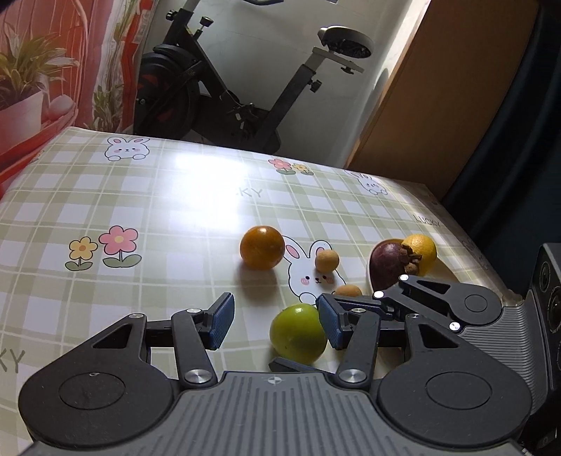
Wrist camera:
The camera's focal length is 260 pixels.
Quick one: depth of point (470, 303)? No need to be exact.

14 centimetres from the camera.

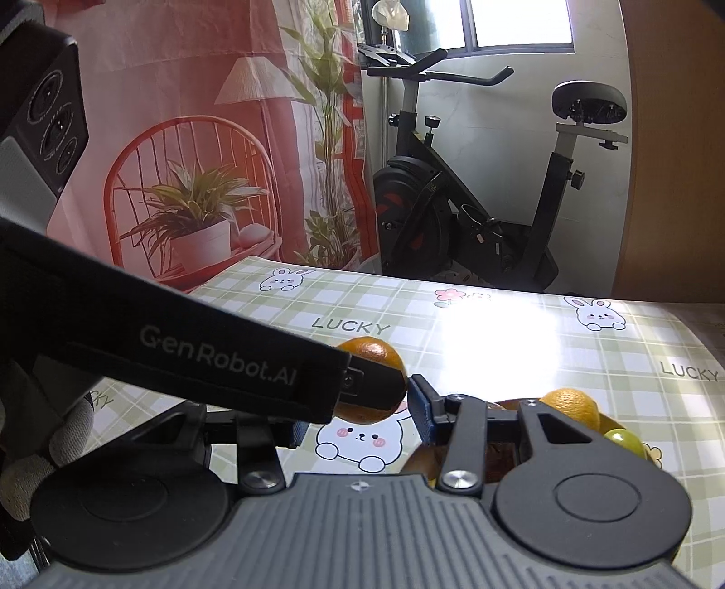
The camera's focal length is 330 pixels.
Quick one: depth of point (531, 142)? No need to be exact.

103 centimetres from the camera.

